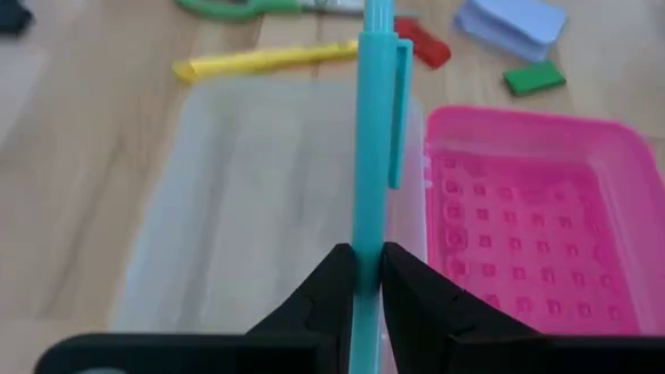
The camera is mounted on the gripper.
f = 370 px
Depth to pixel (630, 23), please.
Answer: 12.5 inches.
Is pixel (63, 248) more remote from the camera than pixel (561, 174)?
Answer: No.
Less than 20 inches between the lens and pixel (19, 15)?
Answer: Yes.
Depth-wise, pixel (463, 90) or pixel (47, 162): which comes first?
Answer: Pixel (47, 162).
